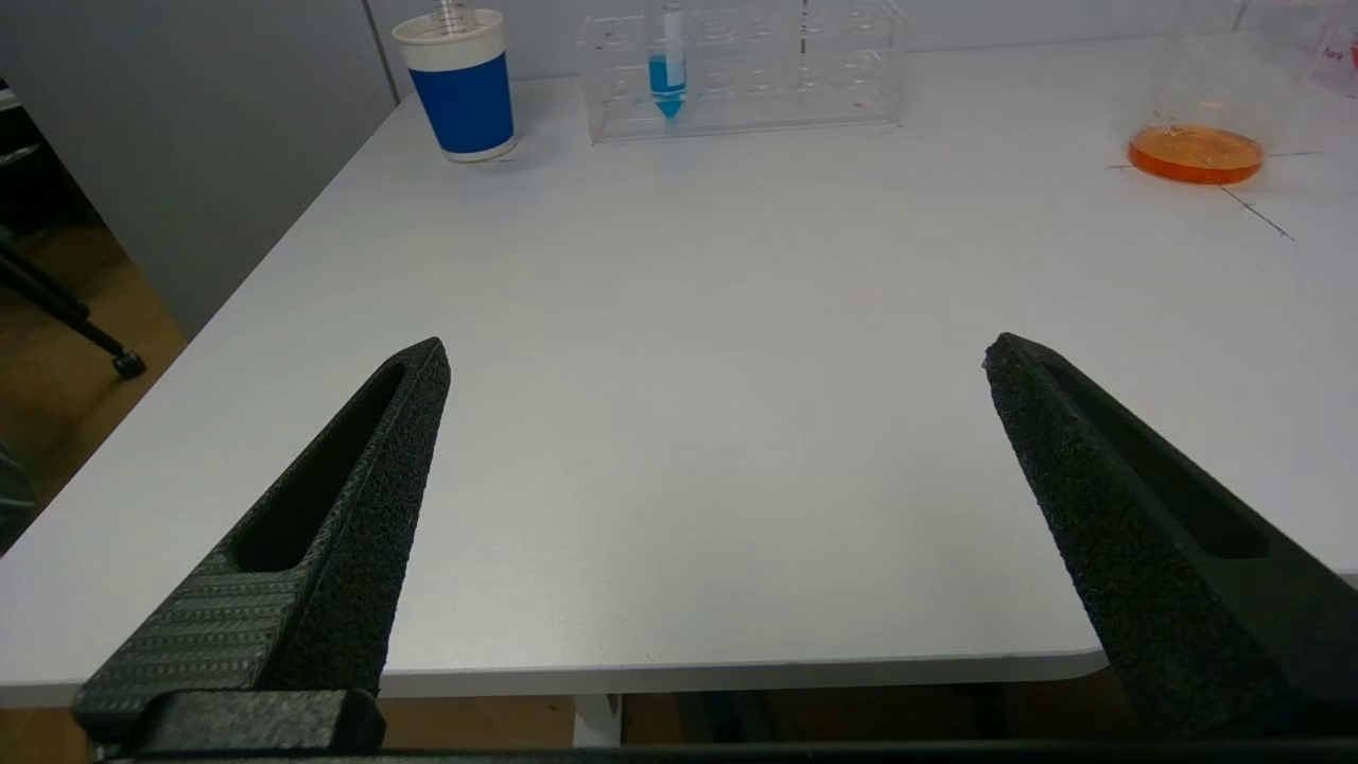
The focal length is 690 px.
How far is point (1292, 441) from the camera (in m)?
0.262
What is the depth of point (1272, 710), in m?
0.062
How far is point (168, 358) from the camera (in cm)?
166.4
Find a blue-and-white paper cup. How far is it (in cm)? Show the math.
Position in the image: (454, 62)
Edges: (418, 92), (508, 81)
Size in pixels = √((508 − 418)² + (92 − 81)²) = 91 px
Real size ≈ 6.3 cm
Distance = focal length × real size / size in pixels = 690 × 6.3 / 91 = 47.8 cm
